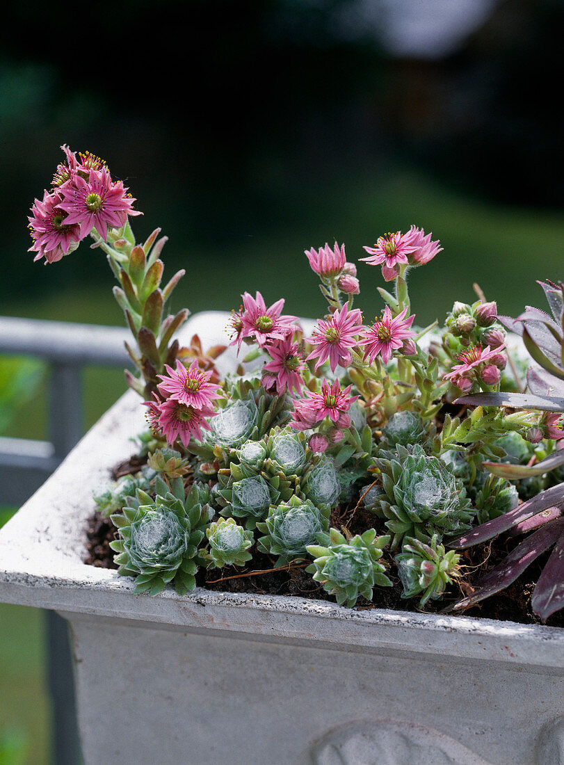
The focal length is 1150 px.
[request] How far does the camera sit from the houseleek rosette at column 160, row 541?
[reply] Maybe 33.6 cm.
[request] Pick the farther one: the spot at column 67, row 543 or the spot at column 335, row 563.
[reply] The spot at column 67, row 543 is the more distant one.
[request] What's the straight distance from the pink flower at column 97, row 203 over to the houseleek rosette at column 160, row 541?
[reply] It comes to 10.1 cm.
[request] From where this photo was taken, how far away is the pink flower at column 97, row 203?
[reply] Somewhere near 34.1 cm.
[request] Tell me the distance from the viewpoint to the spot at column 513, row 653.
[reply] Maybe 31.0 cm.
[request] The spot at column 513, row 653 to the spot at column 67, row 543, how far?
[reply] ~14.8 cm
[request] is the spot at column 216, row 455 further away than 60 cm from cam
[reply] No
